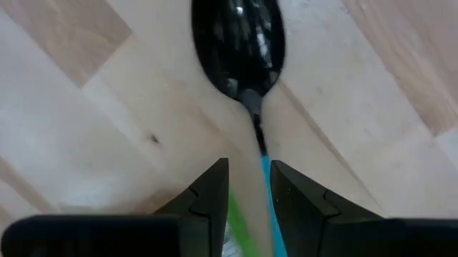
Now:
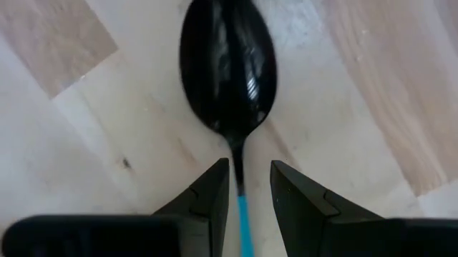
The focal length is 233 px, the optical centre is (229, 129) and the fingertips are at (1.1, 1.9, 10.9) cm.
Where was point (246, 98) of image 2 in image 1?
[258, 56]
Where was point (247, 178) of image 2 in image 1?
[268, 139]
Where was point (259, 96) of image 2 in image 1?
[270, 53]
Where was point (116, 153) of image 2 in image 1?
[144, 131]
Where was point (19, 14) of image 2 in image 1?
[41, 13]
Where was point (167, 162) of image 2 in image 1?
[191, 133]
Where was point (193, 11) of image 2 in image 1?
out of view
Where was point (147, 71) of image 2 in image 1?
[162, 50]
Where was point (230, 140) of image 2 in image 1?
[247, 106]
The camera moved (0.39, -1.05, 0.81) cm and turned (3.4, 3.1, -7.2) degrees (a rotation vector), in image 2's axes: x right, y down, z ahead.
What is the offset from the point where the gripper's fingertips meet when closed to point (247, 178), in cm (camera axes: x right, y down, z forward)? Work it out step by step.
Match in image 1: (268, 139)
Lens distortion: small
With the camera's turn undone = (268, 139) rotated by (-3.4, -3.1, 7.2) degrees = (253, 157)
Disparity in y = 157 − 178 = -21 px
Pixels from centre = 157 − 129 = 28 px
Depth = (focal length × move down − pixels from centre × move ahead) / disparity = (233 × (-1.05) − 28 × 0.81) / (-21) = (-244.65 − 22.68) / (-21) = -267.33 / (-21) = 12.7 cm
Right of the camera = (x − centre x) × depth / focal length = (247 − 229) × 12.7 / 233 = 1.0 cm
Down from the camera = (y − centre y) × depth / focal length = (178 − 129) × 12.7 / 233 = 2.7 cm
Offset = (right, down, depth) − fingertips = (1.0, 2.7, 12.7) − (1.1, 1.9, 10.9) = (-0.1, 0.8, 1.8) cm
Between the fingers? maybe
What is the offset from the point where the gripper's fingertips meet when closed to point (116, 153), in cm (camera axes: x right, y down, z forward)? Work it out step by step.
Match in image 1: (144, 131)
Lens distortion: small
With the camera's turn undone = (144, 131) rotated by (-3.4, -3.1, 7.2) degrees = (129, 133)
Disparity in y = 133 − 153 = -20 px
Pixels from centre = 133 − 129 = 4 px
Depth = (focal length × move down − pixels from centre × move ahead) / disparity = (233 × (-1.05) − 4 × 0.81) / (-20) = (-244.65 − 3.24) / (-20) = -247.89 / (-20) = 12.4 cm
Right of the camera = (x − centre x) × depth / focal length = (116 − 229) × 12.4 / 233 = -6.0 cm
Down from the camera = (y − centre y) × depth / focal length = (153 − 129) × 12.4 / 233 = 1.3 cm
Offset = (right, down, depth) − fingertips = (-6.0, 1.3, 12.4) − (1.1, 1.9, 10.9) = (-7.1, -0.6, 1.5) cm
Between the fingers? no
